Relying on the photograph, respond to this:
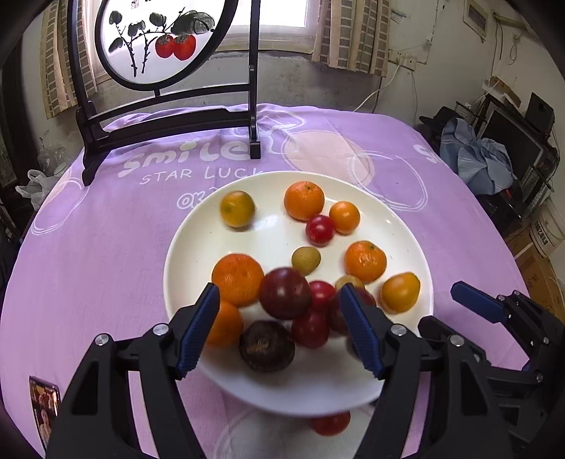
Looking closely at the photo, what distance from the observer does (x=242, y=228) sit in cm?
23.5

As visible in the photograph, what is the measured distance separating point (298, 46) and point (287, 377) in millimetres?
1049

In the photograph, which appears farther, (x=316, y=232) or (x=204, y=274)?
(x=316, y=232)

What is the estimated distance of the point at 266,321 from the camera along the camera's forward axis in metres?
0.155

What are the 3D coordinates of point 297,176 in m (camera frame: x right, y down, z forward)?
(0.022, -0.069, 0.262)

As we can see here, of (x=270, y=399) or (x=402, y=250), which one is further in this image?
(x=402, y=250)

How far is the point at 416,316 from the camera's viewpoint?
0.164 m

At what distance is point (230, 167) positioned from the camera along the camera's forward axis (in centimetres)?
31.1

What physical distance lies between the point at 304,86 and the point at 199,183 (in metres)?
0.861

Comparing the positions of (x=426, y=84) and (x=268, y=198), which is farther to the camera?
(x=426, y=84)

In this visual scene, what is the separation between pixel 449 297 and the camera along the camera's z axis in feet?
0.634

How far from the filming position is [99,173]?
30.8cm

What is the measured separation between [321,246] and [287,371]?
132 millimetres

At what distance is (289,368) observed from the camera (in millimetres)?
149

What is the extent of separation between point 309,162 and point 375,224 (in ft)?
0.489

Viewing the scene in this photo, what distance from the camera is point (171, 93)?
0.925 feet

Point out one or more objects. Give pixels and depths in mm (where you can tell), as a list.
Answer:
- white plate (272, 247): 226 mm
- red tomato (330, 424)
- yellow-orange fruit (400, 291): 167 mm
- black-framed painted screen (170, 71): 243 mm
- greenish-orange fruit (237, 208): 209 mm
- small photo card (44, 406)

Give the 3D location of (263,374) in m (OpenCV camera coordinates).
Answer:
(-0.012, 0.109, 0.142)
